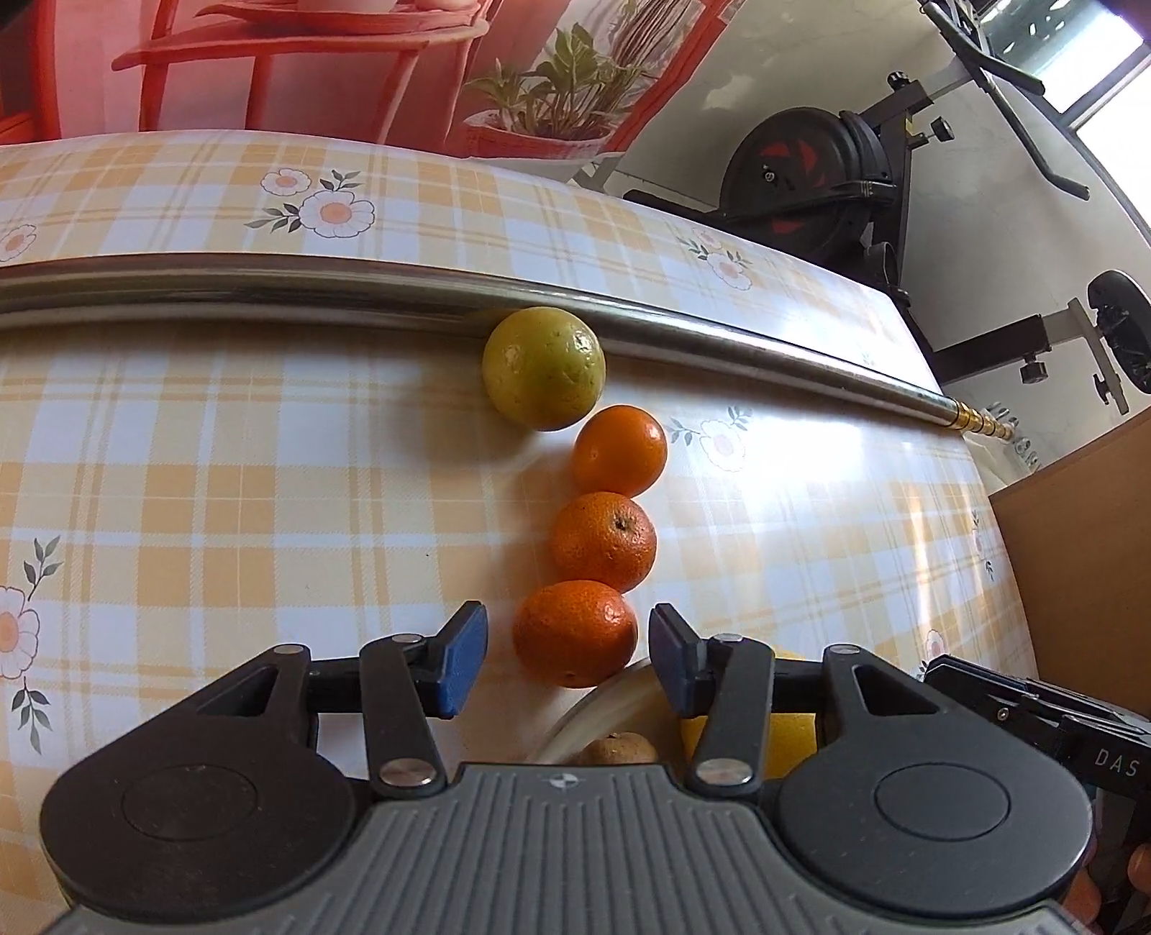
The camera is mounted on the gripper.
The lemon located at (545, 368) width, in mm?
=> 46 mm
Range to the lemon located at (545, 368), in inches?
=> 7.3 in
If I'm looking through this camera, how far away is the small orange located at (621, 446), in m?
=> 0.198 m
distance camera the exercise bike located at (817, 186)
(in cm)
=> 95.3 cm
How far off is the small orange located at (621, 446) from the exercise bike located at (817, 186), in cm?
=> 112.8 cm
